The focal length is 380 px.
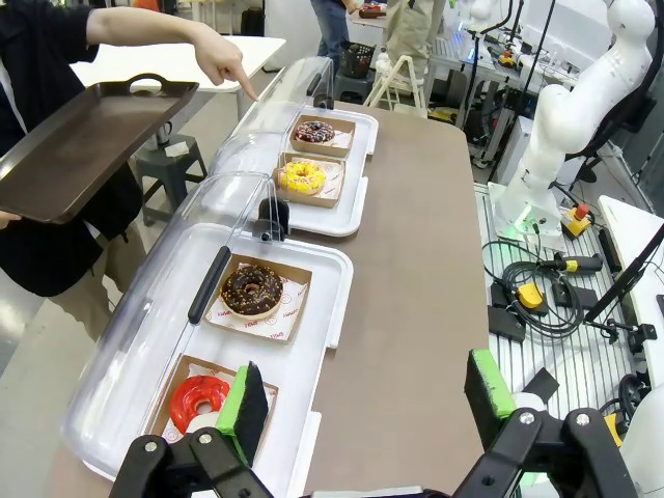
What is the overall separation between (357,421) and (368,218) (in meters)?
0.40

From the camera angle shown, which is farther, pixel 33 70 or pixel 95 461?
pixel 33 70

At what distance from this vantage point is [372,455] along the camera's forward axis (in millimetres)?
447

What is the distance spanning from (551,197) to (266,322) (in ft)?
2.68

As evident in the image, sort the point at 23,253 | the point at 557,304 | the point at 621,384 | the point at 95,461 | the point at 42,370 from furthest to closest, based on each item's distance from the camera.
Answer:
the point at 42,370, the point at 557,304, the point at 621,384, the point at 23,253, the point at 95,461

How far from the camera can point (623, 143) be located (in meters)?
2.84

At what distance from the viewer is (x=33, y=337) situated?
135.4cm

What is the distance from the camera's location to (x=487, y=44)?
2284mm

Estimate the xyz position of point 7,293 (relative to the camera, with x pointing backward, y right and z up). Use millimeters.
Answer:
(-1471, -1735, -210)

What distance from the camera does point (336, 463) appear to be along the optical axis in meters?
0.44

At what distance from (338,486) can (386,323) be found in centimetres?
26.2

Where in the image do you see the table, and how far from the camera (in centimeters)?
(416, 259), 67.7 centimeters

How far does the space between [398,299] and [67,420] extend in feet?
1.68

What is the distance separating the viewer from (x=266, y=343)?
0.53m

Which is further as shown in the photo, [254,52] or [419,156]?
[254,52]

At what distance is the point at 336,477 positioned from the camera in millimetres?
424

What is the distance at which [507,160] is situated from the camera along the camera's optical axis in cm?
211.4

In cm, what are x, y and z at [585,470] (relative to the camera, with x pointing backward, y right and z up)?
(-6.8, 6.5, -5.5)
